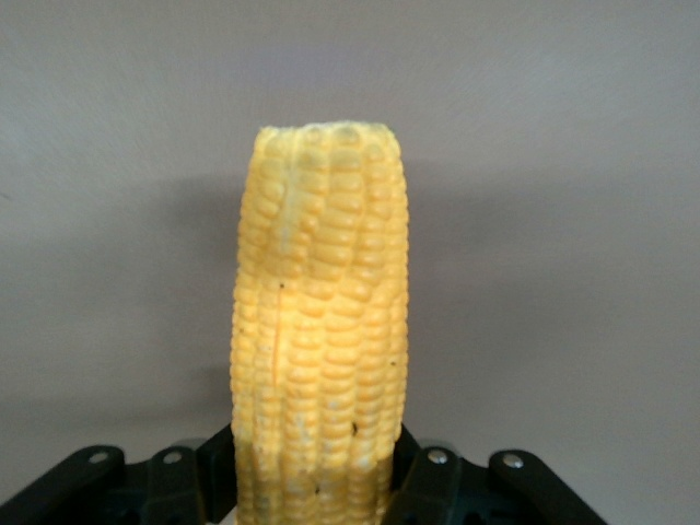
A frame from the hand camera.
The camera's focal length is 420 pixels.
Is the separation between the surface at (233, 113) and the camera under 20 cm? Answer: Yes
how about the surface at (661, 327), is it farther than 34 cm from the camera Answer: No
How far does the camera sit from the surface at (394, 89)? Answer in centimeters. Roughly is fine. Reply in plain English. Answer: Looking through the camera, the surface at (394, 89) is about 17 cm away.
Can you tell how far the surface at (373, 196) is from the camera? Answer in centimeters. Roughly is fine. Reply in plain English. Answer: The surface at (373, 196) lies at roughly 10 cm from the camera.
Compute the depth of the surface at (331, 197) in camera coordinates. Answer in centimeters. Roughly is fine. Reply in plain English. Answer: Judging by eye, the surface at (331, 197) is 10 cm from the camera.
